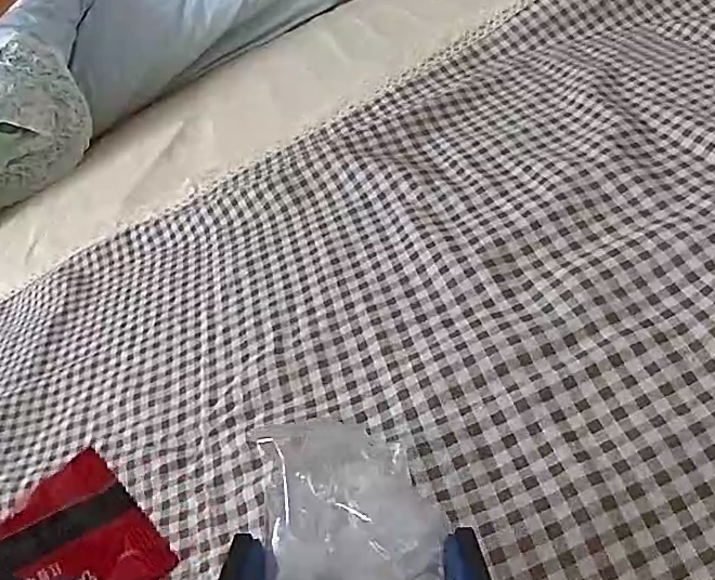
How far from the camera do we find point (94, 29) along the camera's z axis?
1.082 meters

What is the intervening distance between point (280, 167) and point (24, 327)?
304 millimetres

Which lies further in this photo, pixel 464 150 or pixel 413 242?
pixel 464 150

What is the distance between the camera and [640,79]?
1.630 ft

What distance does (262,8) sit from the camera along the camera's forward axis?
1.070 m

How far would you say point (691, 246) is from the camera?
33.1cm

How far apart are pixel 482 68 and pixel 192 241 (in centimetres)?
32.5

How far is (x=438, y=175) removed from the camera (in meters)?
0.494

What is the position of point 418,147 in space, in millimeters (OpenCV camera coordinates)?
(50, -118, 543)

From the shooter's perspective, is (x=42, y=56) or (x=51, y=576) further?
(x=42, y=56)

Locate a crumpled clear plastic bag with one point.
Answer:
(350,540)

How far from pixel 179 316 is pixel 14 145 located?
637 mm

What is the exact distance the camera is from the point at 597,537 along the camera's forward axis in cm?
23.7

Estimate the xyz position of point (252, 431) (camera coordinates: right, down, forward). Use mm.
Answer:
(-59, 78, 364)

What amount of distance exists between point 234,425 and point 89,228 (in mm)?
470

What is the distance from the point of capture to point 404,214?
0.470m

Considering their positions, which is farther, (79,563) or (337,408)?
(337,408)

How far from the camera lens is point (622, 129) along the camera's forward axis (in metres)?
0.440
